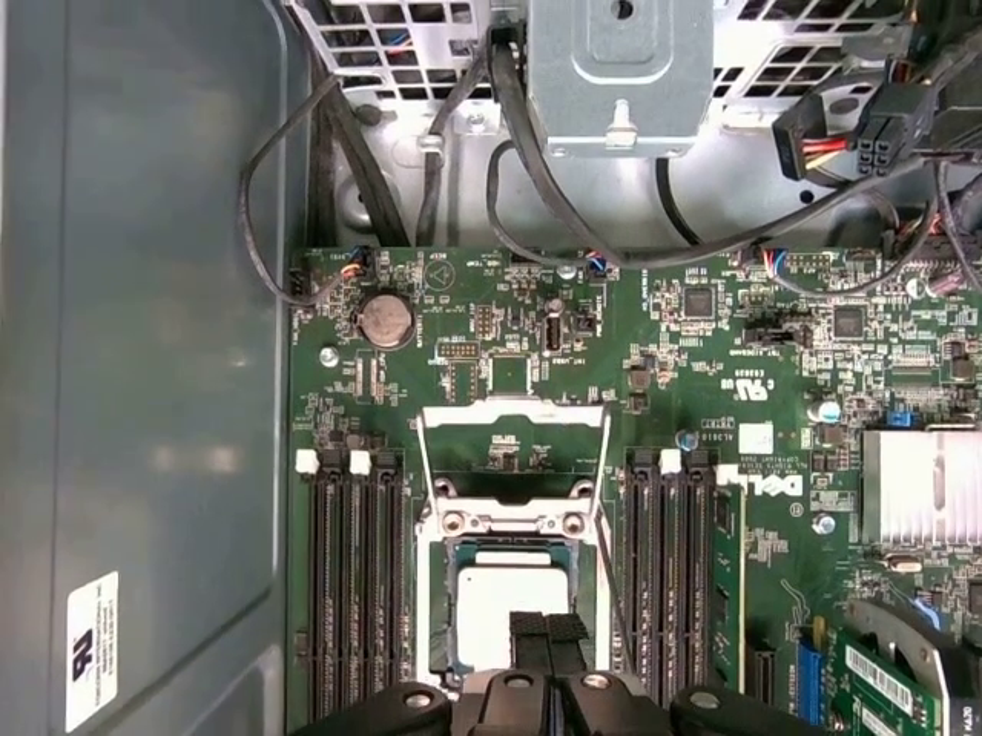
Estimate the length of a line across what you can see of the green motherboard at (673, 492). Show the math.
Actual size ≈ 23.6 cm
Edges: (291, 489), (914, 495)
Size in the image = √((914 − 291)² + (495 − 489)²) = 623 px
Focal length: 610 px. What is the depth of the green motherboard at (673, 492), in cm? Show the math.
Distance from the camera = focal length × actual size / size in the image = 610 × 23.6 / 623 = 23.1 cm
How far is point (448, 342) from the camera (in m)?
0.242
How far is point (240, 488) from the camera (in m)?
0.208
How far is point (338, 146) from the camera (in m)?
0.259
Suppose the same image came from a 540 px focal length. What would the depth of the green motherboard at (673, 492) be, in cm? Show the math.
Distance from the camera = focal length × actual size / size in the image = 540 × 23.6 / 623 = 20.5 cm
